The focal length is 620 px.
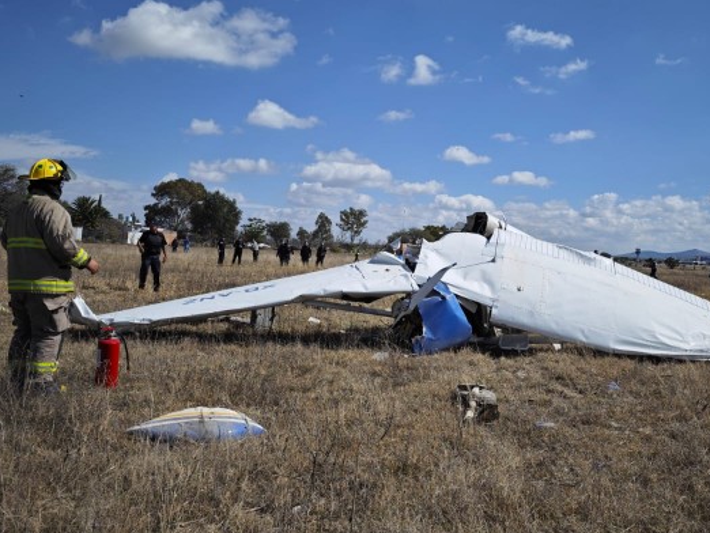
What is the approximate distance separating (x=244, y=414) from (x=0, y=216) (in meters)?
58.4

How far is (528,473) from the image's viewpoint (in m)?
3.92

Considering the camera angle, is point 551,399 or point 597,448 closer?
point 597,448

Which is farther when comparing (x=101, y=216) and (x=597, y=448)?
(x=101, y=216)

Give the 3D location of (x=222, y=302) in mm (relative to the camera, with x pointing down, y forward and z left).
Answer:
(453, 8011, 1642)

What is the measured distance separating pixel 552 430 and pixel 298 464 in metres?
2.19

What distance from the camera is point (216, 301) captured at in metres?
8.13

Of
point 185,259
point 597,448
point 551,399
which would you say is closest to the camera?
point 597,448

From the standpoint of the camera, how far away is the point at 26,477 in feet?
11.2

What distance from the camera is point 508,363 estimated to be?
24.9ft

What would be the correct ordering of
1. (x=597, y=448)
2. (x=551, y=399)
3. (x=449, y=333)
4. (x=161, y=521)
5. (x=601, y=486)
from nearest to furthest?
1. (x=161, y=521)
2. (x=601, y=486)
3. (x=597, y=448)
4. (x=551, y=399)
5. (x=449, y=333)

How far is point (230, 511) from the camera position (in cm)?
313

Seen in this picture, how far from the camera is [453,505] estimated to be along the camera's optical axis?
3.28 metres

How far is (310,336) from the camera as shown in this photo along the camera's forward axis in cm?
898

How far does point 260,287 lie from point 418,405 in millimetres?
3735

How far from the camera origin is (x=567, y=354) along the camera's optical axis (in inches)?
321

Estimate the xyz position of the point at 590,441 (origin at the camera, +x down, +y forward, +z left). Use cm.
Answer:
(133, 462, -180)

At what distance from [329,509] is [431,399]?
8.14 feet

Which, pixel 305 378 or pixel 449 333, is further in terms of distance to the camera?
pixel 449 333

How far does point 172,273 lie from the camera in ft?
62.2

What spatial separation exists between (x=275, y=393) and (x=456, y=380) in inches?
76.7

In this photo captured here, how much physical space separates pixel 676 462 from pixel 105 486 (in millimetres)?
3614

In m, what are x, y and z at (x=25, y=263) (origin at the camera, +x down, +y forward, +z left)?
(-0.03, 4.91, 2.45)
